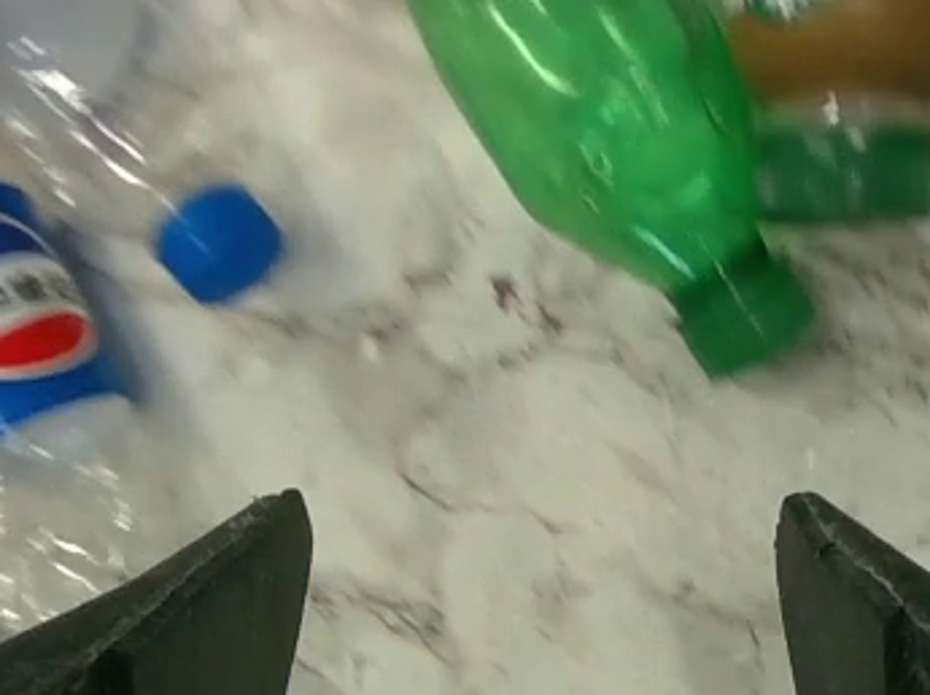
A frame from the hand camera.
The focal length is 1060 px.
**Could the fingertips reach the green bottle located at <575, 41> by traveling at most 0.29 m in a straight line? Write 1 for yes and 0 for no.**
1

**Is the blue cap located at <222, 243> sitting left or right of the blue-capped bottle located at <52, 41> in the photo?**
right

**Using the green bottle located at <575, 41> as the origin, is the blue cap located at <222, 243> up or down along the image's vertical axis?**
down

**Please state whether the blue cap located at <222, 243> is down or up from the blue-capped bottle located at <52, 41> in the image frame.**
down

